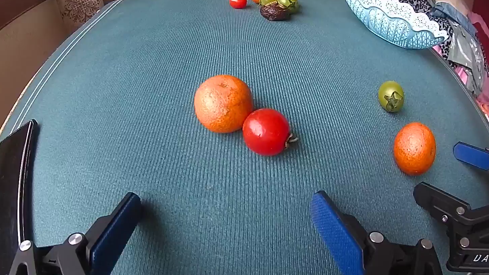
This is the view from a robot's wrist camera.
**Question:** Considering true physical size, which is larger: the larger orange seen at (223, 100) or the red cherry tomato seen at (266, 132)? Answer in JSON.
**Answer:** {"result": "larger orange"}

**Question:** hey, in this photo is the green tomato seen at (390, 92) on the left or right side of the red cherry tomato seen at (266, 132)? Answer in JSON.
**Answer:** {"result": "right"}

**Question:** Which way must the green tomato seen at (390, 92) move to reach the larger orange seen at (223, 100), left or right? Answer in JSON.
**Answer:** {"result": "left"}

